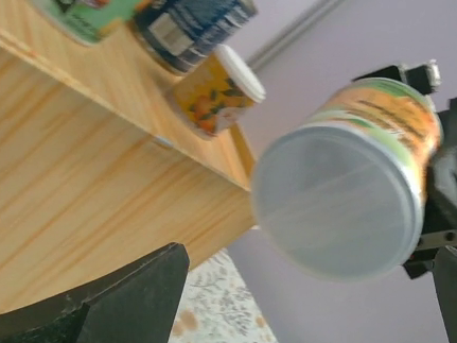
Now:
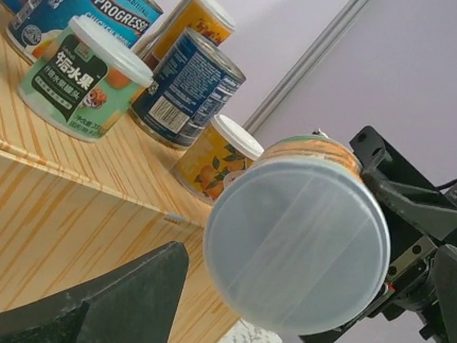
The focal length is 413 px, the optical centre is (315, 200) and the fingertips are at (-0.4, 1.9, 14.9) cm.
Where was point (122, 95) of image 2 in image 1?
[126, 0]
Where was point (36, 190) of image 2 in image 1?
[22, 84]
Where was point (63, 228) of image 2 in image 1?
[46, 131]
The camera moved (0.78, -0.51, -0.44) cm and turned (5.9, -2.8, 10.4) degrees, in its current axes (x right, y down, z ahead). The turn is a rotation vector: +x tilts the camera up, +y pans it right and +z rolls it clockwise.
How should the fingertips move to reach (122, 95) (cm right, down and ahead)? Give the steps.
Same point in image 1: (126, 0)
Lens distortion: small
With the camera's turn undone = (126, 0) rotated by (-5.9, 2.8, -10.4) degrees = (129, 86)
Parallax in y = 86 − 95 = -9 px, too small to triangulate
Estimated depth ≈ 30.5 cm
Right of the camera ≈ -14.4 cm
Down from the camera ≈ -7.9 cm
From the fingertips = (right, down, depth) − fingertips = (-14.4, -7.9, 30.5) − (-0.4, 1.9, 14.9) = (-14.0, -9.8, 15.6) cm
Would the fingertips close on that exact spot? no
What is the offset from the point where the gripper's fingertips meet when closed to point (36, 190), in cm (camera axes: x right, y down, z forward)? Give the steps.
Same point in image 1: (22, 84)
Lens distortion: small
With the camera's turn undone = (22, 84) rotated by (-5.9, 2.8, -10.4) degrees = (44, 181)
Parallax in y = 181 − 190 = -9 px, too small to triangulate
Estimated depth ≈ 24.0 cm
Right of the camera ≈ -16.5 cm
Down from the camera ≈ -0.6 cm
From the fingertips = (right, down, depth) − fingertips = (-16.5, -0.6, 24.0) − (-0.4, 1.9, 14.9) = (-16.1, -2.5, 9.1) cm
Would the fingertips close on that exact spot? no
